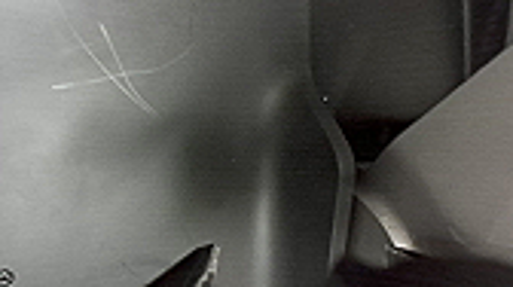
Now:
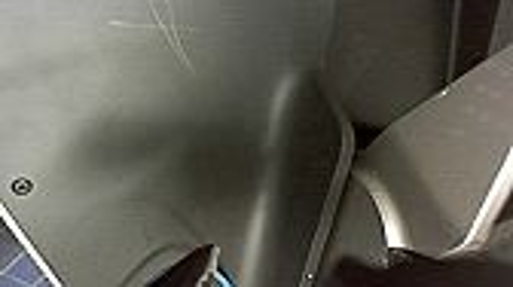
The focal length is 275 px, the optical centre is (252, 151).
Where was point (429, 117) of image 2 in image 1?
[440, 131]
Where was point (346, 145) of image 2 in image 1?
[345, 171]
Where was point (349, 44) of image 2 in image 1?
[339, 35]
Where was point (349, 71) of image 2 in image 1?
[344, 66]
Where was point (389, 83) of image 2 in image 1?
[394, 68]
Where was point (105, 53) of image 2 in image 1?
[55, 122]
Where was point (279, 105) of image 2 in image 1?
[264, 131]
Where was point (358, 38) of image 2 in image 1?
[348, 25]
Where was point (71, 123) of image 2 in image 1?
[38, 204]
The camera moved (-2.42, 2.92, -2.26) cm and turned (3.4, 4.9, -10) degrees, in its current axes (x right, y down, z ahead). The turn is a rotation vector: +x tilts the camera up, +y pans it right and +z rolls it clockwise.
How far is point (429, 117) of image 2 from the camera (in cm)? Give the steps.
In image 1: (440, 131)
Lens distortion: small
Without the rotation = (440, 131) rotated by (-3.4, -4.9, 10) degrees = (407, 177)
Parallax in y = 177 − 117 = 60 px
Pixels from centre = 177 − 151 = 26 px
Depth = (focal length × move down − pixels from centre × move ahead) ÷ parallax = (275 × 2.92 − 26 × (-2.26)) ÷ 60 = (803 − (-58.76)) ÷ 60 = 861.76 ÷ 60 = 14.4 cm
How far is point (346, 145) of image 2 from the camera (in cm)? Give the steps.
In image 1: (345, 171)
Lens distortion: small
Without the rotation = (345, 171) rotated by (-3.4, -4.9, 10) degrees = (314, 200)
Parallax in y = 200 − 145 = 55 px
Pixels from centre = 200 − 151 = 49 px
Depth = (focal length × move down − pixels from centre × move ahead) ÷ parallax = (275 × 2.92 − 49 × (-2.26)) ÷ 55 = (803 − (-110.74)) ÷ 55 = 913.74 ÷ 55 = 16.6 cm
